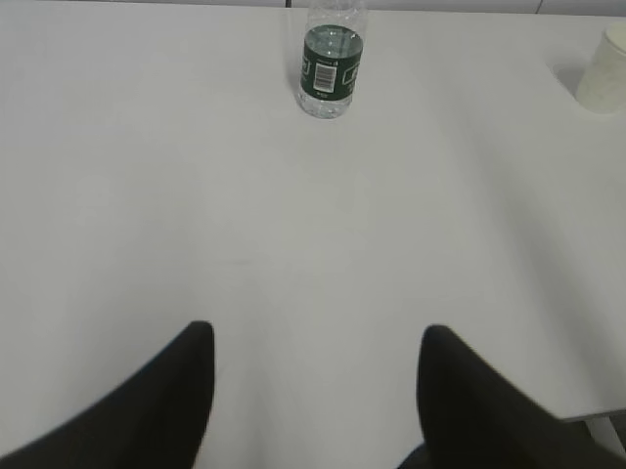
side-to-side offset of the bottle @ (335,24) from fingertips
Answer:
right 0.017 m
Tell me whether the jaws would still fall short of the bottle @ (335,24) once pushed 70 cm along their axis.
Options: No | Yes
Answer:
No
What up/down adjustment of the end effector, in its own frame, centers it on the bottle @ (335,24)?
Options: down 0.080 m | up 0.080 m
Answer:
up 0.080 m
